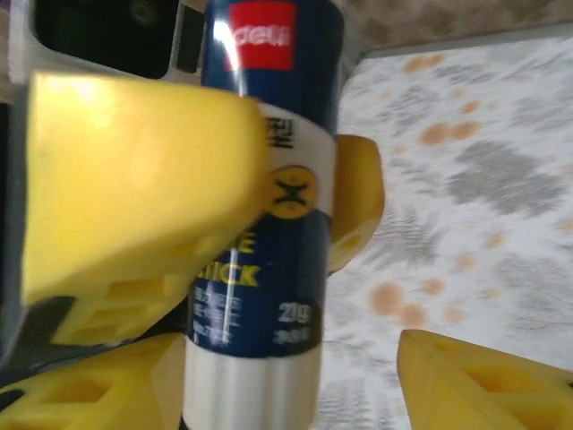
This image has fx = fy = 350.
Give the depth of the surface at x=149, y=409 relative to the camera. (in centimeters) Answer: around 7.0 cm
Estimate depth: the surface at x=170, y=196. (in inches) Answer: around 1.7 in
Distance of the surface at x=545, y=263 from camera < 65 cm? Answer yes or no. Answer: yes
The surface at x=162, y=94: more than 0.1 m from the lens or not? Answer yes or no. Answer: no
